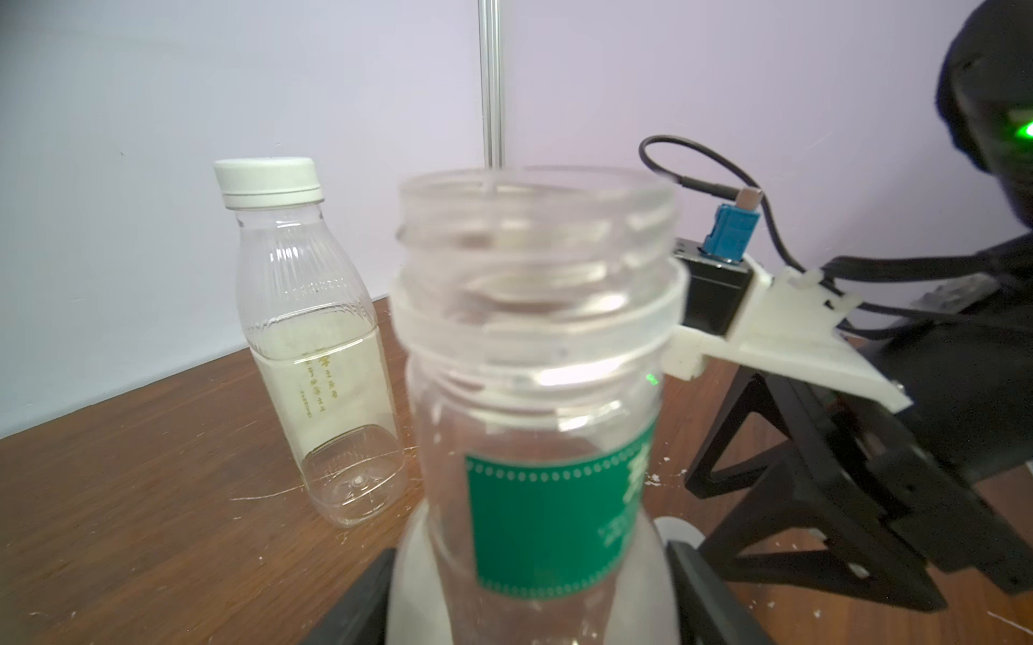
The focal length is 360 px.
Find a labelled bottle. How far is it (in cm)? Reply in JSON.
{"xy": [303, 296], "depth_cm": 17.9}
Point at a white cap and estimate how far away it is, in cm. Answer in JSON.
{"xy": [267, 182], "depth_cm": 15.7}
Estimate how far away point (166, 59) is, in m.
0.353
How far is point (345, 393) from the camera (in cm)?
20.2
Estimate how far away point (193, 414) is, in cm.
33.8
